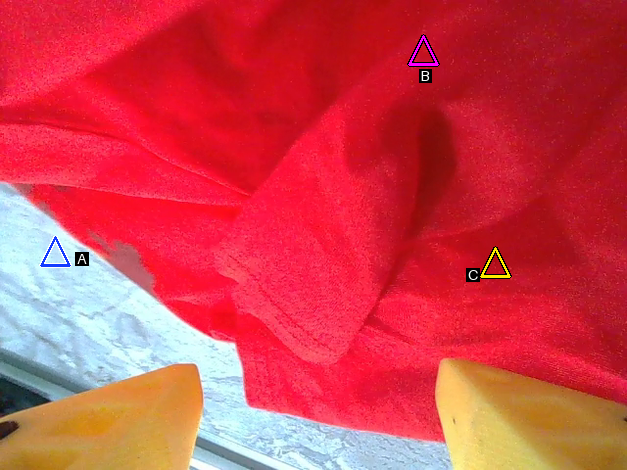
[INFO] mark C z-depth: 0.146 m
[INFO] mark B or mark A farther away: mark A
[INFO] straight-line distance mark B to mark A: 0.278 m
